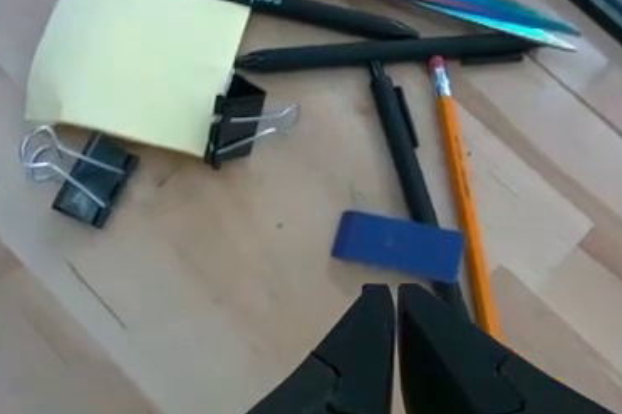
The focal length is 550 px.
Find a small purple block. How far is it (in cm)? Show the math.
Position in the image: (398, 245)
Endpoints: (337, 232), (461, 260)
Apparent size = √((461 − 337)² + (260 − 232)²) = 127 px
True size ≈ 5.1 cm
Distance = focal length × true size ÷ apparent size = 550 × 5.1 ÷ 127 = 22.1 cm
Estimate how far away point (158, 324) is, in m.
0.208
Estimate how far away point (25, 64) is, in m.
0.227
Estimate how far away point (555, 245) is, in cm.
23.6
